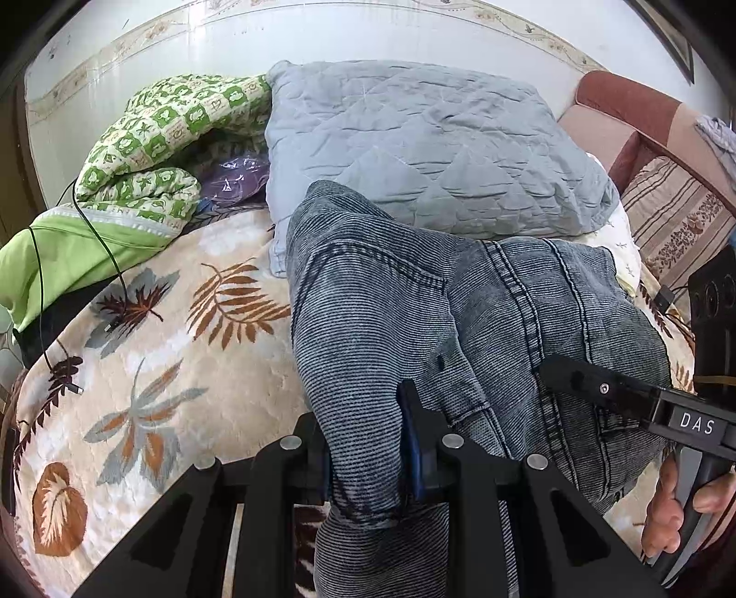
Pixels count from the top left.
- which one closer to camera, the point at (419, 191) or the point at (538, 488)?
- The point at (538, 488)
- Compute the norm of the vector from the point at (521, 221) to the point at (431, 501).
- 436 millimetres
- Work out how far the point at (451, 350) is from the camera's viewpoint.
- 139 millimetres
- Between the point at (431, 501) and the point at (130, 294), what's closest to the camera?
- The point at (431, 501)
